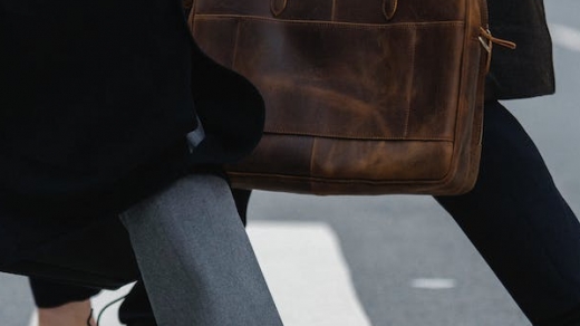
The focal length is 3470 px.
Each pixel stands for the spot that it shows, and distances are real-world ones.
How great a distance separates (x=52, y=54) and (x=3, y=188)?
0.21 m

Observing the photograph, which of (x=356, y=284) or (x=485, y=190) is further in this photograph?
(x=356, y=284)

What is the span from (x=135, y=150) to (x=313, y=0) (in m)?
0.55

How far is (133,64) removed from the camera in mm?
5278

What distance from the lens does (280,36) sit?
18.8ft

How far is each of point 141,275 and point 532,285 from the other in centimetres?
80

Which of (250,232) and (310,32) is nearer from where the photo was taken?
(310,32)

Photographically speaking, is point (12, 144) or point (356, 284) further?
point (356, 284)

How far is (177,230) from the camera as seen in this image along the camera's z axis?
5.40 m

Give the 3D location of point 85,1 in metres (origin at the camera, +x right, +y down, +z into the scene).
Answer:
(-0.31, -0.24, 5.22)

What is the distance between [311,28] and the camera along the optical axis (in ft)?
18.7

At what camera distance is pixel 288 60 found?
225 inches

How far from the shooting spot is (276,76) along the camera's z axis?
5.72 metres

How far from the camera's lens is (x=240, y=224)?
18.1 ft

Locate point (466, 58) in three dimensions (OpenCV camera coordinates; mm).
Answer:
(284, -168, 5578)

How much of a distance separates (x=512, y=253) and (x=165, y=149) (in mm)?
954

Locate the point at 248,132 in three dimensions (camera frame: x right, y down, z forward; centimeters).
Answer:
(-7, -5, 552)

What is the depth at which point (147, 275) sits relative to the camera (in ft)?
18.0

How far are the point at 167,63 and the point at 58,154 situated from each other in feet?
0.78

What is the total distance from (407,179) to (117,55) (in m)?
0.60

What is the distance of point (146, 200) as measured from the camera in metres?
5.41
